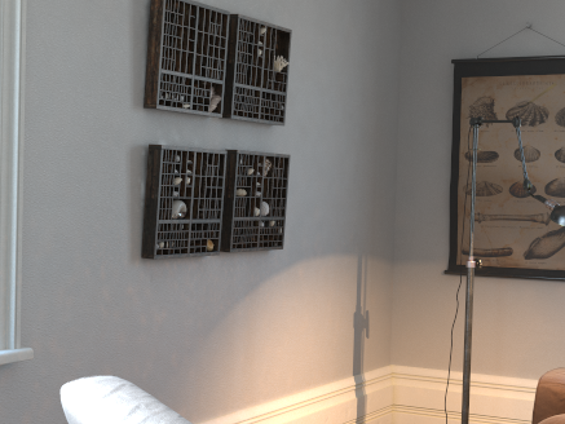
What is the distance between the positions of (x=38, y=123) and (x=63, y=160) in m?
0.18

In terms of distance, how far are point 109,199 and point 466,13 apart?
2862 millimetres

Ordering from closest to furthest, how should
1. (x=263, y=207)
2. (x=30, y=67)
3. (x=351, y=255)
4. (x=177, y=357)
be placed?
(x=30, y=67) → (x=177, y=357) → (x=263, y=207) → (x=351, y=255)

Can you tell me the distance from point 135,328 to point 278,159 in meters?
1.14

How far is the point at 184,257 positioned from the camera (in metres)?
4.41

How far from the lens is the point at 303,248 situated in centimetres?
532

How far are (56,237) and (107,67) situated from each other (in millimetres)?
635

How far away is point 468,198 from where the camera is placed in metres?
6.08

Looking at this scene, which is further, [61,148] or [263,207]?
[263,207]

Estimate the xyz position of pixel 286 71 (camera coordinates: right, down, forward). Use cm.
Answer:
(1, -60, 498)

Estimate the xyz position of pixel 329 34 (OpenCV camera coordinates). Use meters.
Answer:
(0.22, -0.84, 5.49)

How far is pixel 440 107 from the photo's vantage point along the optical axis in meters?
6.20

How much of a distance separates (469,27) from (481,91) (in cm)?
35

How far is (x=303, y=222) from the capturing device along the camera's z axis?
5.31m

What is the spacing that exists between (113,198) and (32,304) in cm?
54

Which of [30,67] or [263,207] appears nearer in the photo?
[30,67]

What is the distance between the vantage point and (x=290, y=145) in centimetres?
517

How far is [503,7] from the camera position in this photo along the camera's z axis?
19.8 feet

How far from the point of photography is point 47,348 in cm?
368

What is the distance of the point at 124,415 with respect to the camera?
8.02 feet

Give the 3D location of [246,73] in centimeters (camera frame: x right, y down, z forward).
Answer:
(-15, -56, 466)

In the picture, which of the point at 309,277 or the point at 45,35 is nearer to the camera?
the point at 45,35

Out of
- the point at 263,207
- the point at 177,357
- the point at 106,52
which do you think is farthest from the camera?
the point at 263,207
